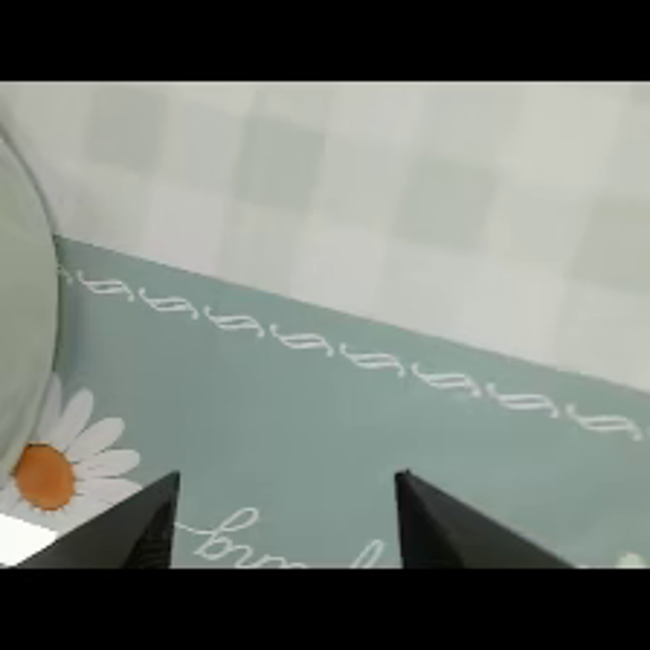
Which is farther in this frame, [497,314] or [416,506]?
[497,314]

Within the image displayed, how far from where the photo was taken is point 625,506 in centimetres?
29.9

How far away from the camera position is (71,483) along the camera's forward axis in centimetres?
36.3

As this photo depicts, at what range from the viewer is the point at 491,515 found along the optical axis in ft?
1.032

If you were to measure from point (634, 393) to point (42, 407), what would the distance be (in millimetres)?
291

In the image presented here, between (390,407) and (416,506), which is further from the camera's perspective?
(390,407)

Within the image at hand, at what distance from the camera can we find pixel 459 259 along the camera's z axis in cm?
30.3

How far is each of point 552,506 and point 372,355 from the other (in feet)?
0.353

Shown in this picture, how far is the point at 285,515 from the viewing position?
0.338 m

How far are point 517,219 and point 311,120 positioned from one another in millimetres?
104

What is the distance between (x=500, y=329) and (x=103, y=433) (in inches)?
8.19

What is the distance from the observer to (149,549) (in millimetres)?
162

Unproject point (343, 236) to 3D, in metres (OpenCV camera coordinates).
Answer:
(0.029, -0.059, 0.312)

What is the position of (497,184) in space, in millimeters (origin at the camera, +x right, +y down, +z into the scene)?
(95, -79, 295)

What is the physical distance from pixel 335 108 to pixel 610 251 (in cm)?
13.7

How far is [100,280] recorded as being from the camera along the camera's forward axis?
340 millimetres

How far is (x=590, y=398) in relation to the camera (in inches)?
11.74

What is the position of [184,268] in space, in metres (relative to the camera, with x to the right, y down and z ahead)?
(-0.049, -0.046, 0.331)

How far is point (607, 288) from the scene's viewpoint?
291 millimetres

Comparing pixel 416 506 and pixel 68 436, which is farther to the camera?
pixel 68 436

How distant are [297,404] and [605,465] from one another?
14.3 cm
